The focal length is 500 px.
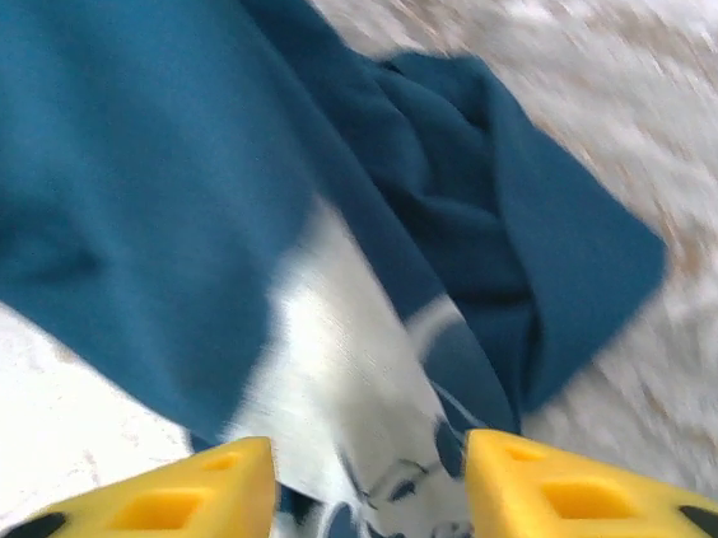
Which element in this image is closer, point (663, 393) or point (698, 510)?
point (698, 510)

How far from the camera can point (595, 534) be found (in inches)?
2.27

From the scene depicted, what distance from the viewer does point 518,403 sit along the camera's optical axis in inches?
7.96

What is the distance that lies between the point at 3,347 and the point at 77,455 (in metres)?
0.110

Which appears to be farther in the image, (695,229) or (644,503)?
(695,229)

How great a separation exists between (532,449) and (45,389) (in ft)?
1.035

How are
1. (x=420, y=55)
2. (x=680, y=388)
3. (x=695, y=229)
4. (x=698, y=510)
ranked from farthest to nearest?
(x=420, y=55)
(x=695, y=229)
(x=680, y=388)
(x=698, y=510)

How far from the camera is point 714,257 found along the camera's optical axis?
22.3 cm

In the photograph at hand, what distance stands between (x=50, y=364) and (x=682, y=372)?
13.62 inches

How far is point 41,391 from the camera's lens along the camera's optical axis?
0.993ft

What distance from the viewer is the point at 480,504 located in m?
0.081

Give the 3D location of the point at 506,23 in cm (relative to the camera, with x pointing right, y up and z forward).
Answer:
(9.9, 16.6, 33.1)

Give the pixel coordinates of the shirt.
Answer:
(121, 154)

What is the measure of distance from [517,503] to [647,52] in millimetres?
310

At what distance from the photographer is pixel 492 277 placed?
8.54 inches

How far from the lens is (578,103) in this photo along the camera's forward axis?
0.284m

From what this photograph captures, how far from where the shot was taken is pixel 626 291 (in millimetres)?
206

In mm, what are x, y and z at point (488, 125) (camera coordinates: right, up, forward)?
(63, 70, 241)
